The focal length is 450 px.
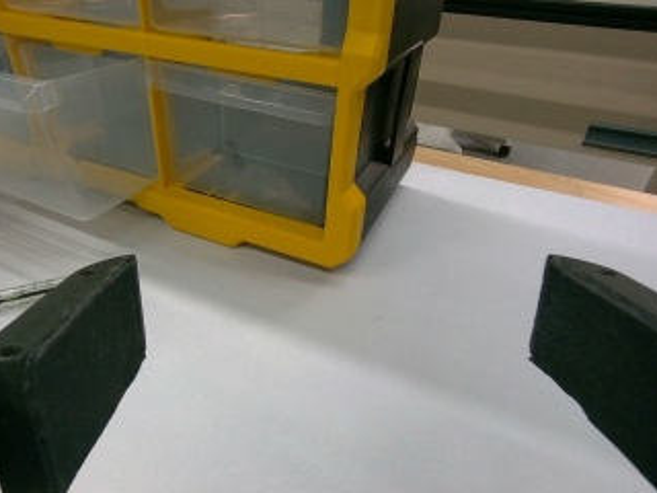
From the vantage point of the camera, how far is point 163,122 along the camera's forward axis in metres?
0.268

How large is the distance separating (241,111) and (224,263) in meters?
0.089

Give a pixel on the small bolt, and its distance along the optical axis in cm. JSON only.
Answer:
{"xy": [17, 296], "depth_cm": 22.1}

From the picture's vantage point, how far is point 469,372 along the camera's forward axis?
213 millimetres

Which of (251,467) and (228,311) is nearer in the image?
(251,467)

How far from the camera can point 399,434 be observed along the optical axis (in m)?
0.183

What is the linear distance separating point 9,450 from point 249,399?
137 millimetres

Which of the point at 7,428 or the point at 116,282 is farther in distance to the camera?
the point at 116,282

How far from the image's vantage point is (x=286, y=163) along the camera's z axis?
25.3cm

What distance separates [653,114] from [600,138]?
0.401 feet

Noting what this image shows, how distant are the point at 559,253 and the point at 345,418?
0.648ft

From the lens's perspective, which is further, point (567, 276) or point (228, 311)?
point (228, 311)

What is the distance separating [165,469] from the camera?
0.529ft

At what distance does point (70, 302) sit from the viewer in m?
0.070

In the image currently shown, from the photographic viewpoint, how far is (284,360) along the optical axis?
0.209m

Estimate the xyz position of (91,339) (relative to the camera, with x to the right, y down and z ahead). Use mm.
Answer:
(-40, 16, 72)

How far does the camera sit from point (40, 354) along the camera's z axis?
58mm

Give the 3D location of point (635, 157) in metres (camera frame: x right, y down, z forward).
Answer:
(0.826, -0.242, 1.259)
